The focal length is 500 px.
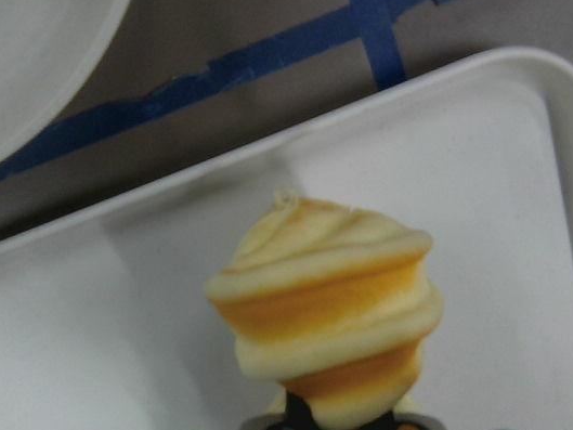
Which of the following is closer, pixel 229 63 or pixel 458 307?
pixel 229 63

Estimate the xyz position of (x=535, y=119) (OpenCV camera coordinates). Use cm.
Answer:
(8.3, -3.2, 16.5)

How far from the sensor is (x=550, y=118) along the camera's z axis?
16.5cm

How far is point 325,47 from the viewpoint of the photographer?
0.504 ft

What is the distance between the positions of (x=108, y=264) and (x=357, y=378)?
0.307ft

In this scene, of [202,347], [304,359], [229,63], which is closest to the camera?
[304,359]

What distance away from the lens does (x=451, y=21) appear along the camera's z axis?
15.4 cm

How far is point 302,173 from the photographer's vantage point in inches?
6.53

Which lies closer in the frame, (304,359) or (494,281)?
(304,359)

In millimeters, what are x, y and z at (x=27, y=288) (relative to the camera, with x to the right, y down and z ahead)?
(-88, 25, 172)

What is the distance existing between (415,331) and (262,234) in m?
0.045

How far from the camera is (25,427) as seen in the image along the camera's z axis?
192mm

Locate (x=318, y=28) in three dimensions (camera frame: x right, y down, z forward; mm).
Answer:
(10, -56, 152)

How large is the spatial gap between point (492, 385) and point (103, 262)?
158 mm

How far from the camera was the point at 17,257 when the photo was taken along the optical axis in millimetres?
167

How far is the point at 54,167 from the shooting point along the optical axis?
160 mm

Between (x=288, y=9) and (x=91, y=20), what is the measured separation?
0.183 ft

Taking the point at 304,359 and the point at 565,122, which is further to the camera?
the point at 565,122

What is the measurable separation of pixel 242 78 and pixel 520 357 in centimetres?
15.3

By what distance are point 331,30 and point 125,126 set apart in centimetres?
7.0

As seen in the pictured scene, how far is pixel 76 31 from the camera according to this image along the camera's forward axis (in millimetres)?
130

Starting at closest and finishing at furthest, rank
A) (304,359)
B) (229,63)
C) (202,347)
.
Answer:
(304,359), (229,63), (202,347)

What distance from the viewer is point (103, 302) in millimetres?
176
